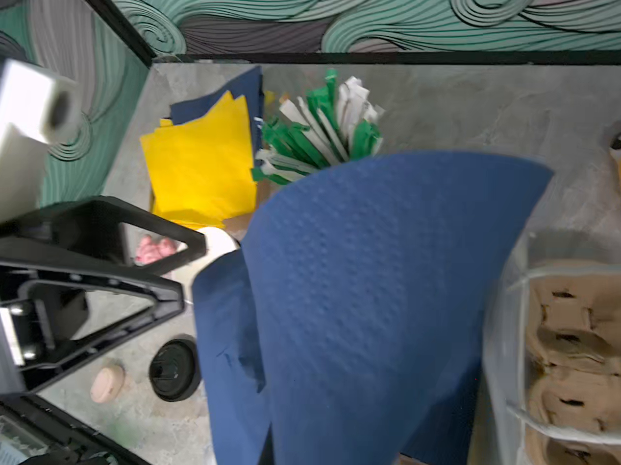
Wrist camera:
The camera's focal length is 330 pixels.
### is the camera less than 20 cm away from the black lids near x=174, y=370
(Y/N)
N

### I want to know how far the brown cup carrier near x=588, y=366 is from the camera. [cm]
From where the picture was taken, the brown cup carrier near x=588, y=366 is about 34.8 cm away.

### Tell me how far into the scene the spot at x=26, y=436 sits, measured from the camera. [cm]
The spot at x=26, y=436 appears at a camera distance of 57.3 cm.

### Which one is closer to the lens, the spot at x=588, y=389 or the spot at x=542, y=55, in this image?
Weighing the spot at x=588, y=389 against the spot at x=542, y=55 for camera distance, the nearer is the spot at x=588, y=389.

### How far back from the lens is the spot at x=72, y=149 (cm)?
From where the picture was taken, the spot at x=72, y=149 is about 68.1 cm away.

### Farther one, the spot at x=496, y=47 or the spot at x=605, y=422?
Between the spot at x=496, y=47 and the spot at x=605, y=422, the one lying at greater depth is the spot at x=496, y=47.

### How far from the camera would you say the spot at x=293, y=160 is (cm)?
From where the picture was taken, the spot at x=293, y=160 is about 39.3 cm away.

